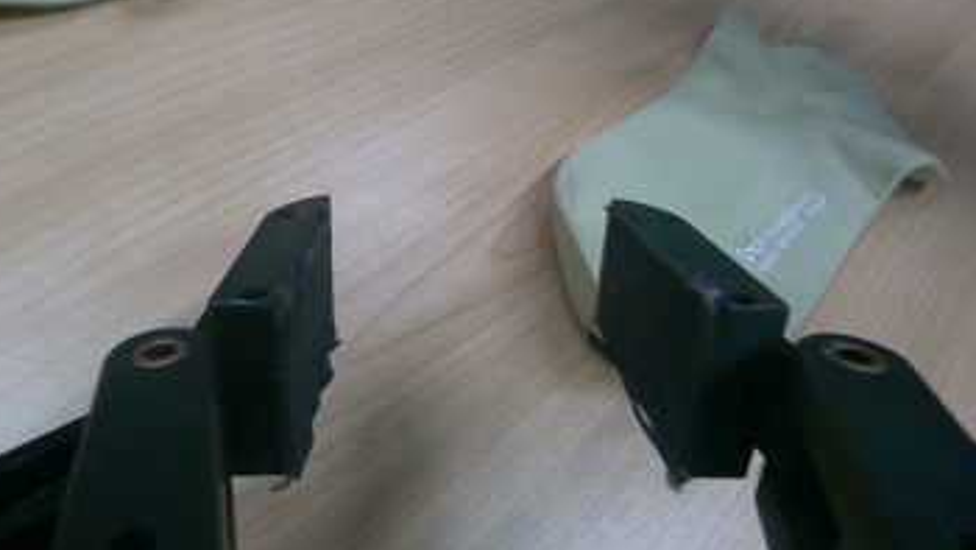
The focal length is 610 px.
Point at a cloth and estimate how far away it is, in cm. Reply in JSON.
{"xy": [768, 149], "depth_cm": 20.6}
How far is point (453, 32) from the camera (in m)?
0.212
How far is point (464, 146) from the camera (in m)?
0.181
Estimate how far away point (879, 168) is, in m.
0.202
